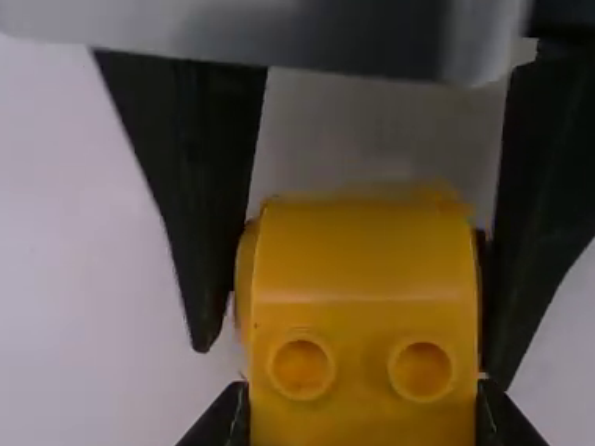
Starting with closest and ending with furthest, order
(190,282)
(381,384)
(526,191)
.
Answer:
1. (381,384)
2. (526,191)
3. (190,282)

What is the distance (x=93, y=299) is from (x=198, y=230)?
0.246ft

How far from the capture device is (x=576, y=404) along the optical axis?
0.149 meters

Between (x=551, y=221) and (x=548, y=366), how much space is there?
0.064m

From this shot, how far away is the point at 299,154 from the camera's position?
0.181 meters

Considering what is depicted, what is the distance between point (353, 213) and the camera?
3.74 inches

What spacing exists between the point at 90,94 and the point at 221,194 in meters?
0.096

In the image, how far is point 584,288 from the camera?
0.156 m

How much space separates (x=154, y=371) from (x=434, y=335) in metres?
0.109

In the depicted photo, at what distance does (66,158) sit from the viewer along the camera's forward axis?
7.71 inches

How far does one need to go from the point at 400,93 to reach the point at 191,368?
0.324ft

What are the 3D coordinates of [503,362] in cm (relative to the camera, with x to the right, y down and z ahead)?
(4.2, 2.9, 12.3)

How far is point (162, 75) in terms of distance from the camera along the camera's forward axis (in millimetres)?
104

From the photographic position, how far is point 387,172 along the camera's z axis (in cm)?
17.5

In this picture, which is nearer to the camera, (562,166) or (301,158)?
(562,166)

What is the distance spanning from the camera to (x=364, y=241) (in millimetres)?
90

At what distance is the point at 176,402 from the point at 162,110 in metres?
0.092

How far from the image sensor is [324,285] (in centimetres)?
8.6

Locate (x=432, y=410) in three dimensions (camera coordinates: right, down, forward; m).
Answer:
(0.018, 0.025, 0.082)

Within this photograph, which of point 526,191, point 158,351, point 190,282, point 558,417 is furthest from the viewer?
point 158,351

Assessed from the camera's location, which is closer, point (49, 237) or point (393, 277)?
point (393, 277)

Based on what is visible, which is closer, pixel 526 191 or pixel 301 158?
pixel 526 191

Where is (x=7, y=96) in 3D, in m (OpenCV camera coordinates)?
(-0.095, -0.042, 0.207)
